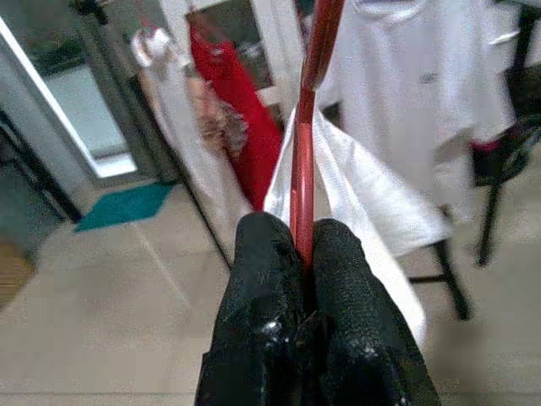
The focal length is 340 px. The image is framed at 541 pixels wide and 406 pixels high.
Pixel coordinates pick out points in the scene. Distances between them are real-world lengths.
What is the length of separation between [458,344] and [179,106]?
85.8 centimetres

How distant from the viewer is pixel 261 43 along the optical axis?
116.8 cm

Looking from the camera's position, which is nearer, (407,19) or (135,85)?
(407,19)

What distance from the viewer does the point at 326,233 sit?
0.276 ft

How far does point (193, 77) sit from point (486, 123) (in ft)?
1.679

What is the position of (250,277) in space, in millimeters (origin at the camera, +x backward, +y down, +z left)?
(-66, 15, 4)

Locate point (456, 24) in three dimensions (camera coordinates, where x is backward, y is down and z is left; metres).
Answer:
(-0.531, -0.272, -0.290)

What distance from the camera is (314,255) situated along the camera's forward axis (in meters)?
0.081

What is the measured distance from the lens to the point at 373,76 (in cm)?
71.5

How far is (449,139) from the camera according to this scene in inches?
24.29

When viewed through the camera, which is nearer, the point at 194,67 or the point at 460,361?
the point at 194,67

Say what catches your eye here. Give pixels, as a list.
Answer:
- hanger (301,161)

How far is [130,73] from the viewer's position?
29.25 inches

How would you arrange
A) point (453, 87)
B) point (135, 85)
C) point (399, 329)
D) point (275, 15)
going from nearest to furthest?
point (399, 329) < point (453, 87) < point (135, 85) < point (275, 15)

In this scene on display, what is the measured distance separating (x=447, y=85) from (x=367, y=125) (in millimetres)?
233

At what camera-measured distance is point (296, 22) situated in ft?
3.493

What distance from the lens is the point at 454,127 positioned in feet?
1.960

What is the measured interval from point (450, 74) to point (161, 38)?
1.679 feet
